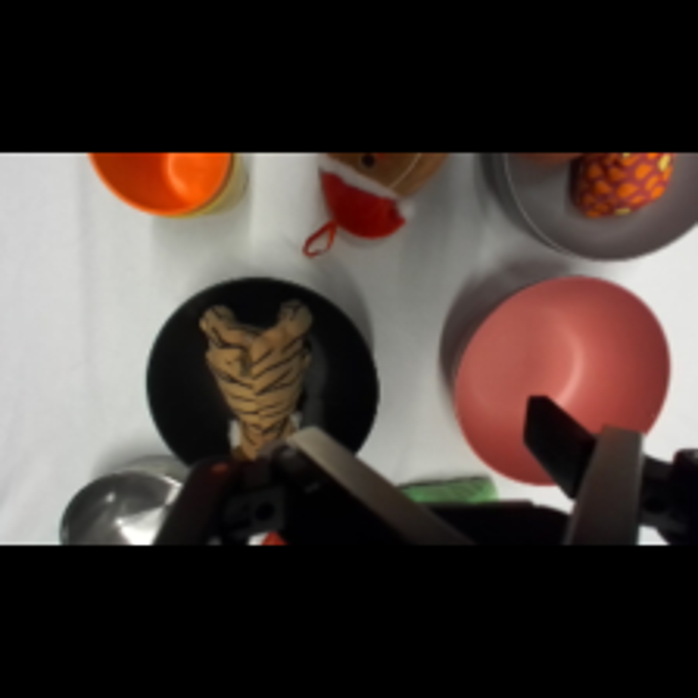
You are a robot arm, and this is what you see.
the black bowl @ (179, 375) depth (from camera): 31.3 cm.
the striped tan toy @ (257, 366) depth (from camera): 25.9 cm.
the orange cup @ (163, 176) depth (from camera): 30.2 cm.
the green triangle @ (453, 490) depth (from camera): 36.8 cm.
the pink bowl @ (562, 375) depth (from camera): 36.0 cm.
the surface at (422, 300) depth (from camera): 34.2 cm.
